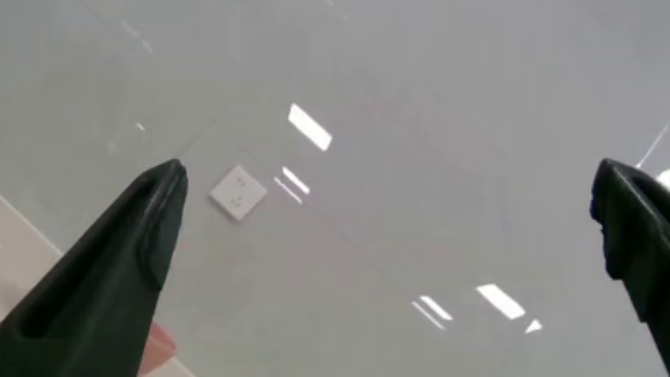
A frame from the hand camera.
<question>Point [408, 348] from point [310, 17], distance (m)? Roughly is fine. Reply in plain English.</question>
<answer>About 0.74 m apart.</answer>
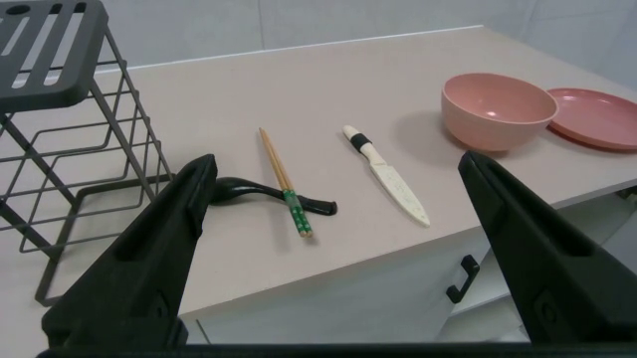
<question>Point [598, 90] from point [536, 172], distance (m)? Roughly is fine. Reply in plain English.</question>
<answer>About 0.35 m apart.</answer>
